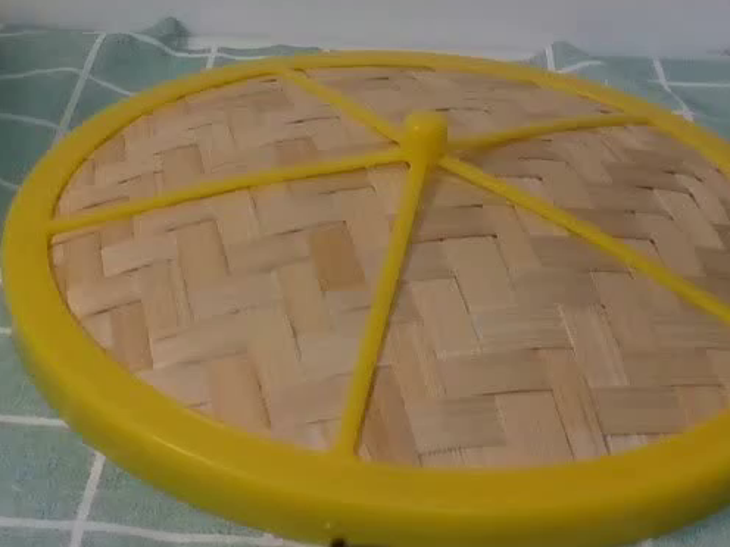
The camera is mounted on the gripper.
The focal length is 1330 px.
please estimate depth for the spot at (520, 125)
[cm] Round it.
Looks like 44 cm.
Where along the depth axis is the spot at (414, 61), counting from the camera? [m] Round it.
Depth: 0.49 m.
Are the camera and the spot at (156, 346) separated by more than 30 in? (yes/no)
no
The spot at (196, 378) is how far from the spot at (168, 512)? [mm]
Best guess: 36 mm.
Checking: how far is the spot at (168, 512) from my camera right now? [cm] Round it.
33 cm, roughly.
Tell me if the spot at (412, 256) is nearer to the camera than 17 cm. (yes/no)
no
